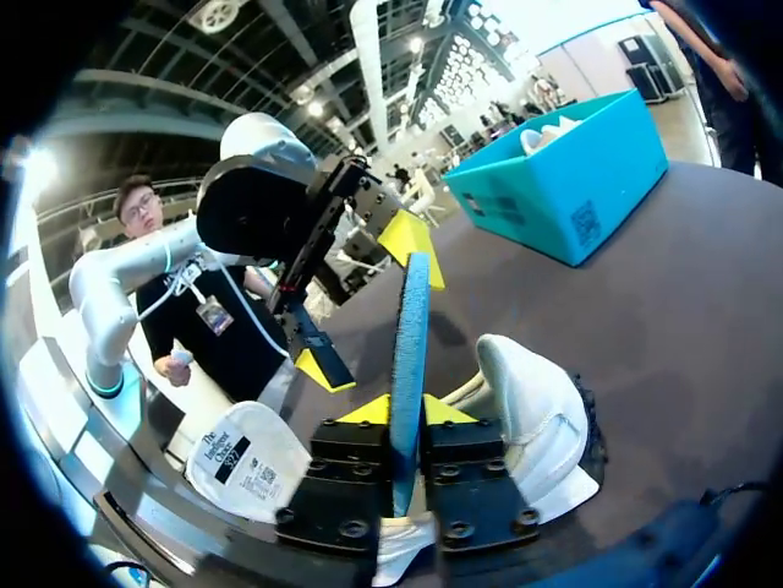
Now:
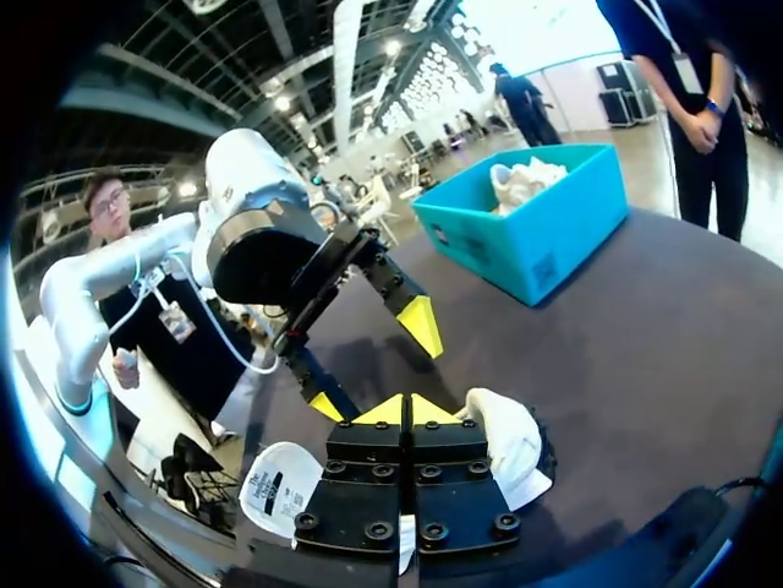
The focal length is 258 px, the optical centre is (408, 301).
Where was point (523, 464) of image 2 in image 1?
[557, 458]
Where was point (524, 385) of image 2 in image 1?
[568, 352]
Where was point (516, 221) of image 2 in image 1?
[542, 160]
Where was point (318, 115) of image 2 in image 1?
[354, 118]
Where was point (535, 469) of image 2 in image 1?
[577, 467]
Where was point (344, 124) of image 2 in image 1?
[381, 124]
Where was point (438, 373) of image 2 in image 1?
[469, 343]
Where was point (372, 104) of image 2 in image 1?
[406, 102]
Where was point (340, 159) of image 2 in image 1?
[382, 159]
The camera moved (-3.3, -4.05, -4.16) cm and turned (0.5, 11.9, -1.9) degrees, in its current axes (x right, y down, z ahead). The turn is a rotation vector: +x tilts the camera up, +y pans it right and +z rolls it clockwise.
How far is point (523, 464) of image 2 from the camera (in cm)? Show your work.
Same point in image 1: (557, 458)
Lens distortion: too large to triangulate
Depth ≈ 13.9 cm
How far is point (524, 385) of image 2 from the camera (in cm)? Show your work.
Same point in image 1: (568, 352)
Lens distortion: too large to triangulate
Depth ≈ 25.9 cm
